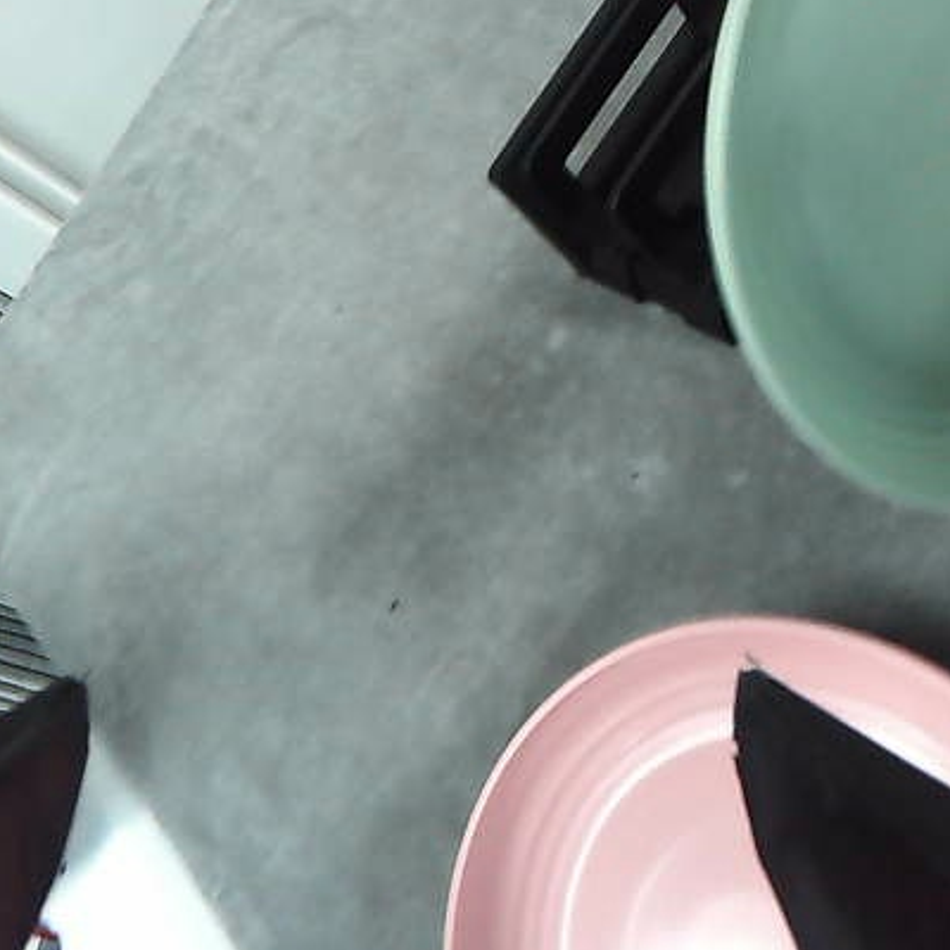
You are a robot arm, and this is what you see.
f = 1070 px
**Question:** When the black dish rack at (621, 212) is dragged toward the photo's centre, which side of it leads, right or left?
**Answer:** left

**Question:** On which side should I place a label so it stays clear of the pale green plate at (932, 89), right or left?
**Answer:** left

